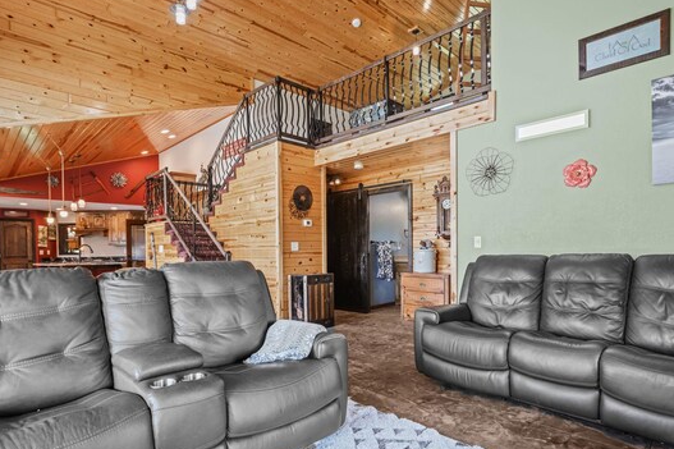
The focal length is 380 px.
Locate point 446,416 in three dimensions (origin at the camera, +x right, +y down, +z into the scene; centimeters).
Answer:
(73, 128, 249)

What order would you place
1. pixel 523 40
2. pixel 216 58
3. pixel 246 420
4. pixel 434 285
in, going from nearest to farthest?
1. pixel 246 420
2. pixel 523 40
3. pixel 434 285
4. pixel 216 58

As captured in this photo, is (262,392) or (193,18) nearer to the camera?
(262,392)

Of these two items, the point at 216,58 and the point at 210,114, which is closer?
the point at 216,58

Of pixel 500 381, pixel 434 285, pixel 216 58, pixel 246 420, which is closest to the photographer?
pixel 246 420

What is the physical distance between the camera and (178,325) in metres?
2.28

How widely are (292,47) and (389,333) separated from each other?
527cm

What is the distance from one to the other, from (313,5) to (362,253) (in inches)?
163

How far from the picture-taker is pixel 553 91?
3778 mm

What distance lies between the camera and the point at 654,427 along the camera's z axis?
2022mm

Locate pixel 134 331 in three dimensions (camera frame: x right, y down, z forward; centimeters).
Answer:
(-111, 60, 209)

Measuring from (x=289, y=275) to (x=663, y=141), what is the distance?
439cm

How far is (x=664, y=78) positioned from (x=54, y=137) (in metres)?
8.94

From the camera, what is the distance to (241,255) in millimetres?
6480

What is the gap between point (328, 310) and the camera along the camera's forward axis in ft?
18.1

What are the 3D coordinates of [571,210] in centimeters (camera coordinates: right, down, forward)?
(221, -13, 361)

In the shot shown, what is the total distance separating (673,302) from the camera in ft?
8.12

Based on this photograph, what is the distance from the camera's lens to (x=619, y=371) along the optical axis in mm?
2142

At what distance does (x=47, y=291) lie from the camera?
6.30ft

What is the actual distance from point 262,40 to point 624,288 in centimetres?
637

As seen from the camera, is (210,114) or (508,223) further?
(210,114)

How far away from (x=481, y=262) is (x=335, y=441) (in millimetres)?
2129

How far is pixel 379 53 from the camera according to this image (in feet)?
25.2
